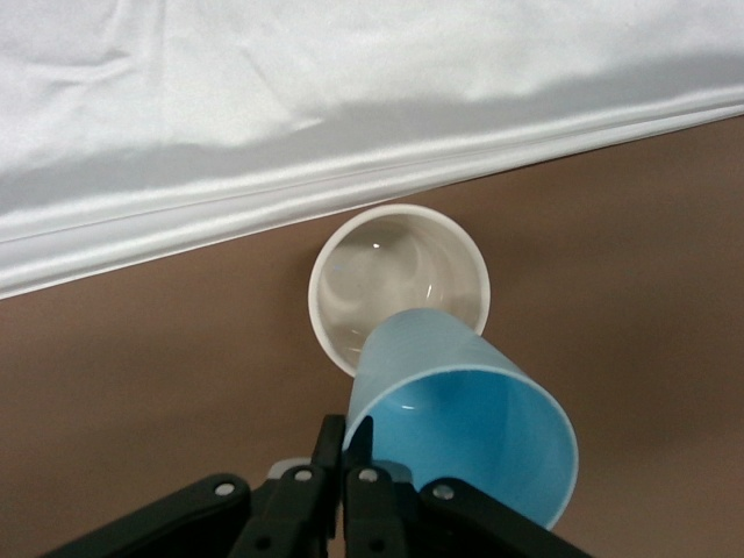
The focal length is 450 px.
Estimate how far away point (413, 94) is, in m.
0.30
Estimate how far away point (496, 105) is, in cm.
30.8
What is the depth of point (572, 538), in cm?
35.3
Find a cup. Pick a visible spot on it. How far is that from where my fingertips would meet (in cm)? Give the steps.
Where the fingertips would meet: pixel (347, 454), depth ≈ 16.4 cm
Cup: pixel (396, 258), depth ≈ 30.7 cm
Ahead = object depth - fingertip depth = 30.7 - 16.4 = 14.3 cm
Right of the fingertips ≈ 2.5 cm
Down from the fingertips ≈ -7.9 cm
Straight-line distance = √(ahead² + right² + down²) = √(14.3² + 2.5² + (-7.9)²) = 16.5 cm
